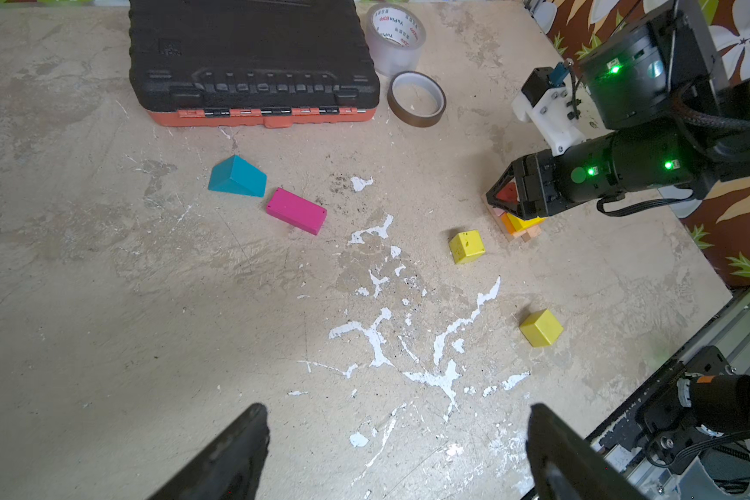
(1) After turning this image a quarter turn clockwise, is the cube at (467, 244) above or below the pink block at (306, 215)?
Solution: below
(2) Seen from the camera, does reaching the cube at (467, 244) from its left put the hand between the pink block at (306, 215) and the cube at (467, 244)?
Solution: yes
